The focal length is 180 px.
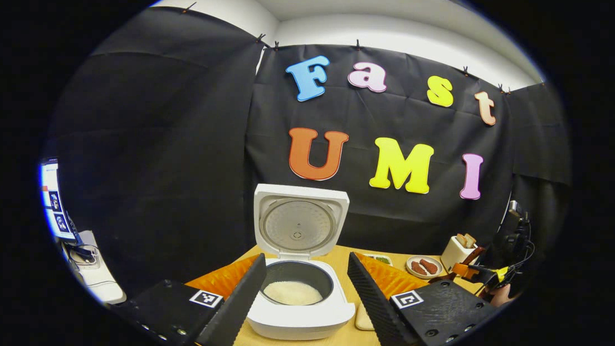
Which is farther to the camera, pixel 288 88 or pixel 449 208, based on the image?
pixel 288 88

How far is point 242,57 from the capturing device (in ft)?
2.504

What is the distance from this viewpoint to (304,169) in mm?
905

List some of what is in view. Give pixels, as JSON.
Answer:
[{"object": "white rice cooker", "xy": [298, 317]}]

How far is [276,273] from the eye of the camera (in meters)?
0.425

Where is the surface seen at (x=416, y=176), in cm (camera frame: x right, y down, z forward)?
(54.6, 1.4, 76.9)

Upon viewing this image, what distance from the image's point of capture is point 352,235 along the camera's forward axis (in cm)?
83.8

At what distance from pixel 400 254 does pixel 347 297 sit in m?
0.409

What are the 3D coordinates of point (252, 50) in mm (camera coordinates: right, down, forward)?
(-350, -862, 808)

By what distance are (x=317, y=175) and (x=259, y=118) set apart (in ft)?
1.606

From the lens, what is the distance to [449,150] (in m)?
0.710

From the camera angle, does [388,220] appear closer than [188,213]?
No

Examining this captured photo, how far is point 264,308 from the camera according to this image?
23.0 centimetres

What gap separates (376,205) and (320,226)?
491 millimetres

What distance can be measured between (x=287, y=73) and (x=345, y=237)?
3.654 ft

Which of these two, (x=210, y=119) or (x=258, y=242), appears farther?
(x=210, y=119)

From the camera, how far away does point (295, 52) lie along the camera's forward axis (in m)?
0.896

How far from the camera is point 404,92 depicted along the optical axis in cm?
76.4
